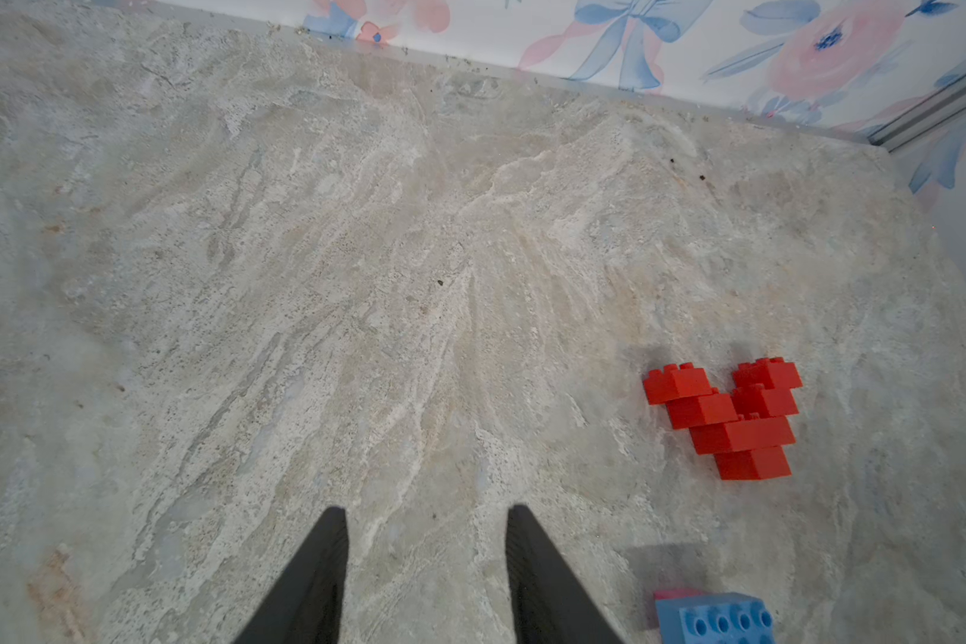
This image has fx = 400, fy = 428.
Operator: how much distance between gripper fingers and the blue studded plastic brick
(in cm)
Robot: My estimate: 25.3 cm.
